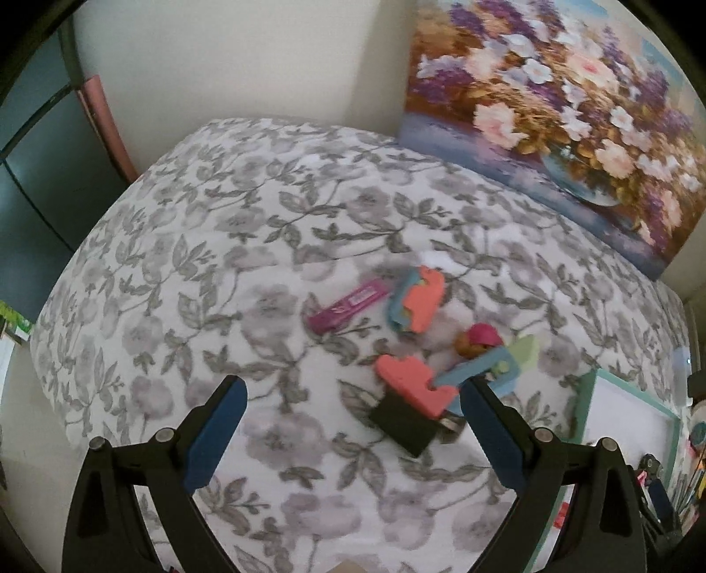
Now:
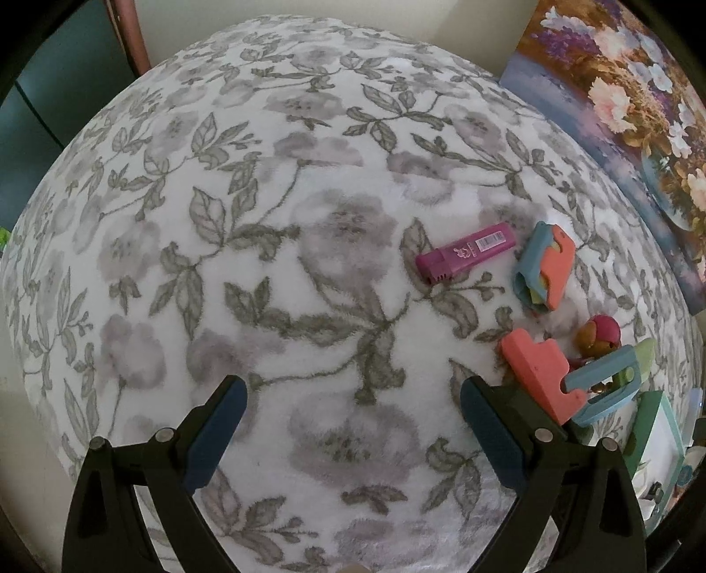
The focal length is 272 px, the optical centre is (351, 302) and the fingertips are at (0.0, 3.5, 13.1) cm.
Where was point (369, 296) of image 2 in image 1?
[282, 348]
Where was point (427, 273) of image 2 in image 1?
[314, 328]
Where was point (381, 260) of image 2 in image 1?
[288, 324]
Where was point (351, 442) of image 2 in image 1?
[280, 437]
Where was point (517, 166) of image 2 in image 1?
[400, 224]
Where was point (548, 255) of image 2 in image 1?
[412, 293]
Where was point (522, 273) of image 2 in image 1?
[387, 313]
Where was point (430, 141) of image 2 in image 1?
[325, 229]
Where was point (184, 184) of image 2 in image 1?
[172, 290]
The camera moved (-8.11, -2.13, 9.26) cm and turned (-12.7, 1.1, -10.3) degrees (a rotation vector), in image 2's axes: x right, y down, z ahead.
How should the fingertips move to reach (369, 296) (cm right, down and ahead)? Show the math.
Match in image 1: (282, 348)
Lens distortion: small
Corrected for the turn = (282, 348) rotated by (12.7, -1.1, 10.3) degrees = (275, 274)
Disparity in x = 275 - 369 = -94 px
Pixels from centre = 275 - 351 = -76 px
Depth = (focal length * move right - pixels from centre * move ahead) / disparity = (272 * (-8.11) - (-76) * 9.26) / (-94) = (-2205.92 - (-703.76)) / (-94) = -1502.16 / (-94) = 16.0 cm
Right of the camera = (x - centre x) * depth / focal length = (369 - 351) * 16.0 / 272 = 1.1 cm
Down from the camera = (y - centre y) * depth / focal length = (296 - 302) * 16.0 / 272 = -0.4 cm
From the fingertips = (right, down, depth) - fingertips = (1.1, -0.4, 16.0) - (0.0, 3.5, 13.1) = (1.1, -3.9, 2.9) cm
Between the fingers? no
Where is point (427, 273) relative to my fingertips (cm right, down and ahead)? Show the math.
Match in image 1: (314, 328)
Lens distortion: small
Corrected for the turn = (314, 328) rotated by (12.7, -1.1, 10.3) degrees = (310, 260)
Disparity in x = 310 - 427 = -117 px
Pixels from centre = 310 - 351 = -41 px
Depth = (focal length * move right - pixels from centre * move ahead) / disparity = (272 * (-8.11) - (-41) * 9.26) / (-117) = (-2205.92 - (-379.66)) / (-117) = -1826.26 / (-117) = 15.6 cm
Right of the camera = (x - centre x) * depth / focal length = (427 - 351) * 15.6 / 272 = 4.4 cm
Down from the camera = (y - centre y) * depth / focal length = (273 - 302) * 15.6 / 272 = -1.7 cm
From the fingertips = (right, down, depth) - fingertips = (4.4, -1.7, 15.6) - (0.0, 3.5, 13.1) = (4.4, -5.2, 2.5) cm
Between the fingers? no
